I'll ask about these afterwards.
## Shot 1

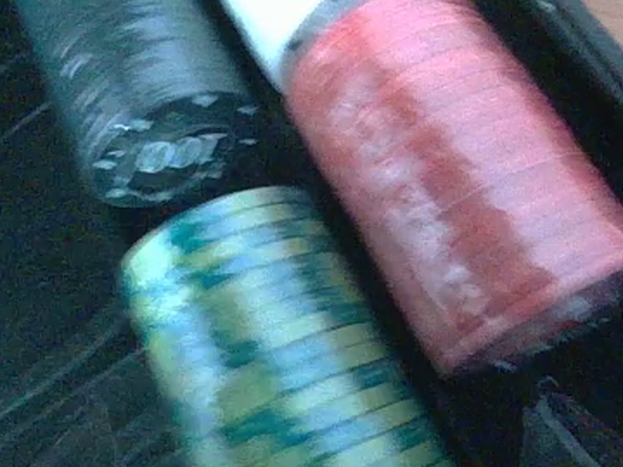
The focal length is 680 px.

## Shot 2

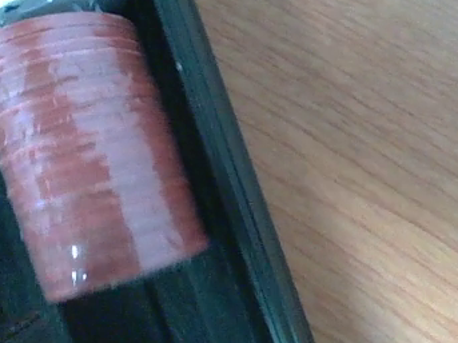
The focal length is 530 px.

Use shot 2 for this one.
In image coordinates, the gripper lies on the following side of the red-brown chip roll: right.
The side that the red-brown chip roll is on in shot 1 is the right.
